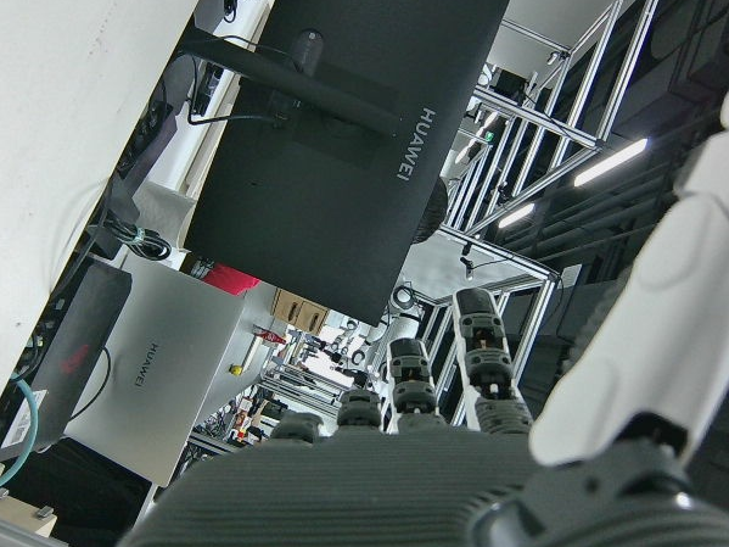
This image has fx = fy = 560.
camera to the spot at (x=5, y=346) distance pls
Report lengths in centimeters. 53.1 cm
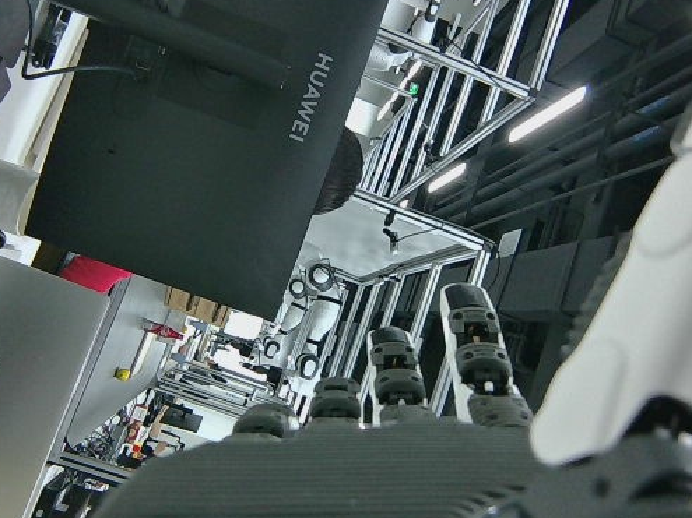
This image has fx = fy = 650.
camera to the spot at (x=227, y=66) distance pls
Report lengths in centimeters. 67.6 cm
